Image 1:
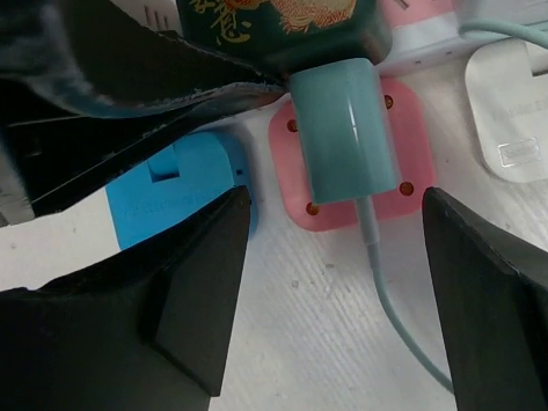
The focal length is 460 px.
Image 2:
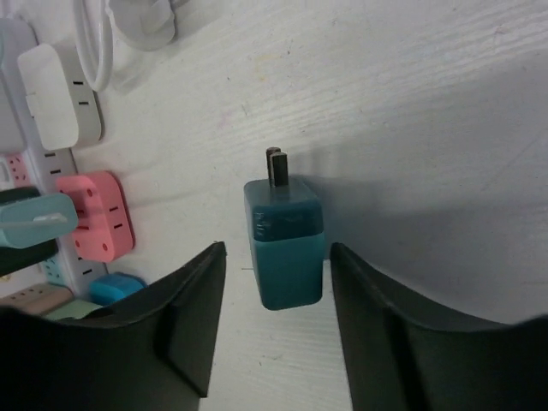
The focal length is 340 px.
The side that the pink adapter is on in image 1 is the right.
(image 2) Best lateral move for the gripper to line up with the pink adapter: left.
